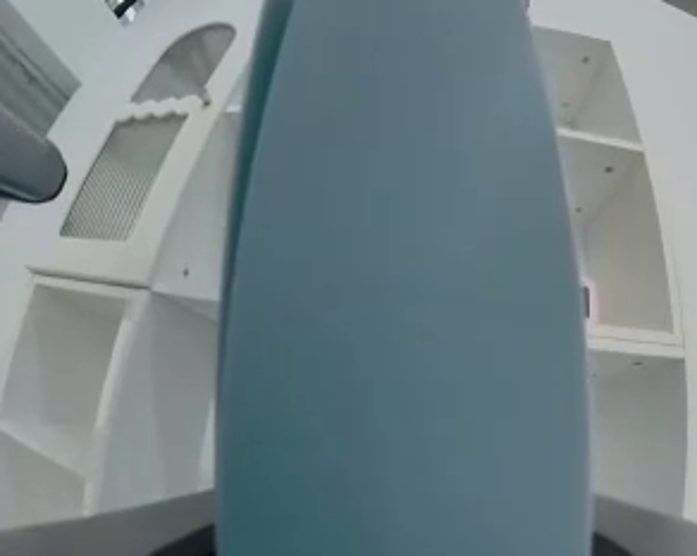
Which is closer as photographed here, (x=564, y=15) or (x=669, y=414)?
(x=669, y=414)

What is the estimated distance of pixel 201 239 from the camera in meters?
0.56

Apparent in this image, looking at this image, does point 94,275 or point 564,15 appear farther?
point 564,15

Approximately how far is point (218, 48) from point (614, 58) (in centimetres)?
75.9

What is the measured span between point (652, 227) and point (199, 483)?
831mm

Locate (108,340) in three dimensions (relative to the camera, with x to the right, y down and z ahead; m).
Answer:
(-0.486, 0.118, 0.668)

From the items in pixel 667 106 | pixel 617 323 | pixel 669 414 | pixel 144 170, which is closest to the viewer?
pixel 669 414

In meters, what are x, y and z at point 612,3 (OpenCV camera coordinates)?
(0.892, -1.005, 0.904)

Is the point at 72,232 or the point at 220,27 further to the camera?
the point at 220,27

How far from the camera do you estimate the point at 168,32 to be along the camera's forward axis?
1392 mm

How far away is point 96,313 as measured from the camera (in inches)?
24.25

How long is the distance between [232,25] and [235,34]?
4.6 cm

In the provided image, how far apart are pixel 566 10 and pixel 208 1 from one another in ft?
4.95

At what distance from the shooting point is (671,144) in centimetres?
62.8

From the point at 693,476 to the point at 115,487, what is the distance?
70.1 cm

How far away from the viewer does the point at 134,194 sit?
1.733ft

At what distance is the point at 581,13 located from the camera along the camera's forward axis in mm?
884

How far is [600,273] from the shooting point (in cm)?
53.7

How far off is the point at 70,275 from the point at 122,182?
0.546ft

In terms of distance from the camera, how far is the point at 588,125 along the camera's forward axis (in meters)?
0.63

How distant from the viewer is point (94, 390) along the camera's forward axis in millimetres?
630

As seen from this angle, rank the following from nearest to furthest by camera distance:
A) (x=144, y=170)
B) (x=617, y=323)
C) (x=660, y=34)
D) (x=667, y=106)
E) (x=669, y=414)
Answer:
(x=669, y=414)
(x=617, y=323)
(x=144, y=170)
(x=667, y=106)
(x=660, y=34)

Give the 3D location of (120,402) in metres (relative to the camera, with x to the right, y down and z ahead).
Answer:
(-0.288, 0.150, 0.407)
